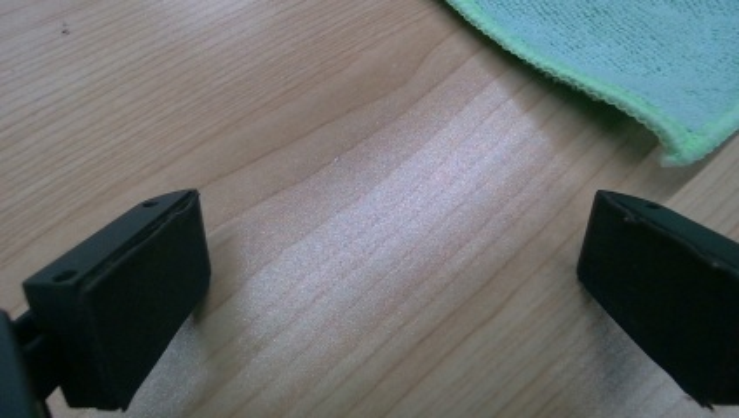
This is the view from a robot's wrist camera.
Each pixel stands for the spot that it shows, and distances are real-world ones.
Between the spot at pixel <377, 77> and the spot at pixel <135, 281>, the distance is 9.0 cm.
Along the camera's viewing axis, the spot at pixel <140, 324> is 6.4 cm out.
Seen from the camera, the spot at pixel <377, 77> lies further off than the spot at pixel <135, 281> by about 5.9 cm.
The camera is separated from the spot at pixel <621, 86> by 11.4 cm.
